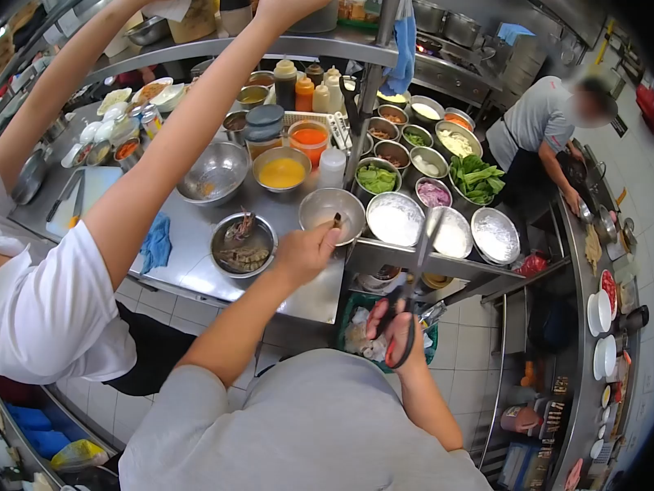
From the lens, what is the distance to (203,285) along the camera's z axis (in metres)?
0.612

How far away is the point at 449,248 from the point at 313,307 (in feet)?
1.303

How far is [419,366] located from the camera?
323 millimetres

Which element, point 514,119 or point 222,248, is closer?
point 222,248

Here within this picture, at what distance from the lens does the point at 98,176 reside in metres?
0.793

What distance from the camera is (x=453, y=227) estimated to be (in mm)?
661

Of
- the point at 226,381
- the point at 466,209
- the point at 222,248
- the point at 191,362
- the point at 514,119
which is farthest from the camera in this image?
the point at 514,119

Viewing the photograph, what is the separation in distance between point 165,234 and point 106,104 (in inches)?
47.58

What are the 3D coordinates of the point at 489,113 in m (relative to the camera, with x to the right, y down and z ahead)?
(1.866, -1.487, 2.127)

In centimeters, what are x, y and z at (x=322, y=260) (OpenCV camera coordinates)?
(-0.8, 2.4, 39.7)

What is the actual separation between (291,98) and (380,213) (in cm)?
51.8

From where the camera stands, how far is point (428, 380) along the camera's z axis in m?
0.327

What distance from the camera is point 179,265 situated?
612mm

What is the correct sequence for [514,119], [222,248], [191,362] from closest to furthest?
[191,362] → [222,248] → [514,119]

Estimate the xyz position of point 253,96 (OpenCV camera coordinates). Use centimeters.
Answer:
(-29.4, -62.8, 89.0)

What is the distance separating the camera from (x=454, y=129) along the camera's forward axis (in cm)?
84.4

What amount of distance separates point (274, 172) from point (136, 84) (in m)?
1.876

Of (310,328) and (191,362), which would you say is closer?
(191,362)

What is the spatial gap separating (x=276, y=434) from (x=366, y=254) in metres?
0.785

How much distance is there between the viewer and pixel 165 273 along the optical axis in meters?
0.610

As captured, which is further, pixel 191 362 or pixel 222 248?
pixel 222 248

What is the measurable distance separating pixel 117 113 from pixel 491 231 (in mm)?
1713

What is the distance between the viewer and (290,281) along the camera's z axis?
391 mm
